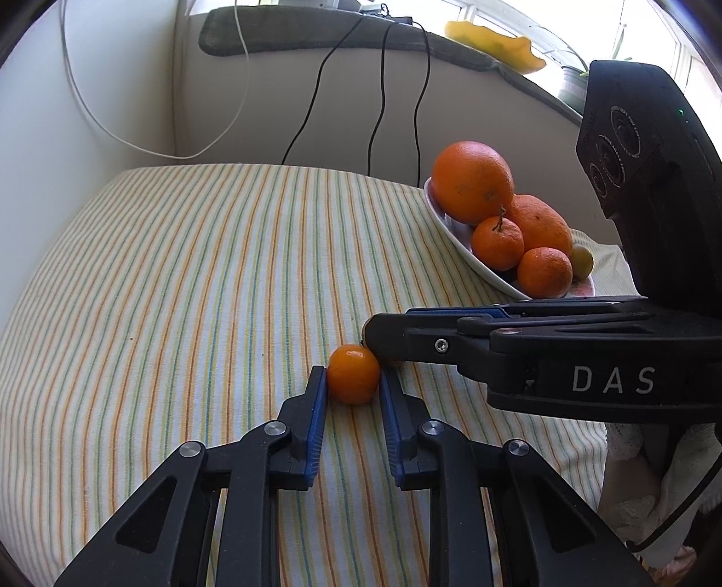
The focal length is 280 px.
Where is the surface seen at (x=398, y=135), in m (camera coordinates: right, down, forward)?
(0.056, -0.233, 0.371)

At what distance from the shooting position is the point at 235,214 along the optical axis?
185 millimetres

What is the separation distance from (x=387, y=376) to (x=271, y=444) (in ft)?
0.182

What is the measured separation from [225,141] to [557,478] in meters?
0.470

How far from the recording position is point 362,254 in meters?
0.185

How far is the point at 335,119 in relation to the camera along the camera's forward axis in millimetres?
338

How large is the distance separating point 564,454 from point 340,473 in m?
0.131

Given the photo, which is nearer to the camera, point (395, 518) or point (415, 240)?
point (395, 518)

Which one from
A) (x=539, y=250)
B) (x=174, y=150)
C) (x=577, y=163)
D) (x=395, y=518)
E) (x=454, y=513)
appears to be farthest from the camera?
(x=577, y=163)

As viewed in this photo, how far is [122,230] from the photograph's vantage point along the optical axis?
0.496 feet

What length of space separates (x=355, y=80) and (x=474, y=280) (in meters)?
0.306

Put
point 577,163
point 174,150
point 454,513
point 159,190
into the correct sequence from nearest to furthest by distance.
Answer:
point 454,513, point 159,190, point 174,150, point 577,163

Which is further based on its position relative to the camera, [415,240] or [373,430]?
[415,240]

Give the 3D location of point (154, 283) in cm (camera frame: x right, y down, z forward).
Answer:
(-11.9, -0.6, 13.2)

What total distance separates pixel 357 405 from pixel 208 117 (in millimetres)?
426

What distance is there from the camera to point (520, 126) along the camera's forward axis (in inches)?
14.40

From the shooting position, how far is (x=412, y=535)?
0.081 meters

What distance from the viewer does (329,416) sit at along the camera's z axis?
0.112 metres

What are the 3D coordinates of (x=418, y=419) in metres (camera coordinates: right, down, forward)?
(0.018, 0.040, 0.083)

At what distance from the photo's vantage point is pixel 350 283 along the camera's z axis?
16.7cm

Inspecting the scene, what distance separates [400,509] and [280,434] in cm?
6.3

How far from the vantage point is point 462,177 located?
16.9 centimetres

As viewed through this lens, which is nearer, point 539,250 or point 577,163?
point 539,250
